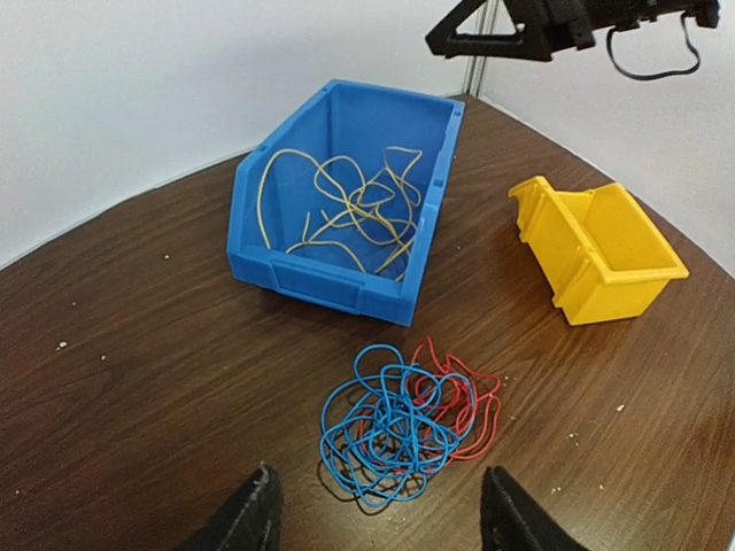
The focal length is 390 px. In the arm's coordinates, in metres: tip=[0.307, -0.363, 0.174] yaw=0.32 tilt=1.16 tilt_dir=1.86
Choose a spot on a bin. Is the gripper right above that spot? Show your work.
Bin: at (281, 276)
Spot straight below the gripper: (360, 538)
Offset right in the picture ≈ -0.069 m
Offset up in the picture ≈ 0.179 m
Picture right, in the arm's axes = (cos(yaw), sin(yaw)) = (cos(0.32), sin(0.32)) = (0.949, 0.315)
Picture up, in the arm's axes = (-sin(yaw), cos(yaw)) = (-0.315, 0.949)
Move = offset right * picture right + offset up * picture up = -0.069 * (0.949, 0.315) + 0.179 * (-0.315, 0.949) = (-0.122, 0.148) m
Goal = tip + move = (0.307, -0.363) + (-0.122, 0.148) = (0.185, -0.215) m
Distance to move = sqrt((-0.122)^2 + 0.148^2) = 0.192 m
Lined up (within 0.02 m)? 0.192 >= 0.02, so no
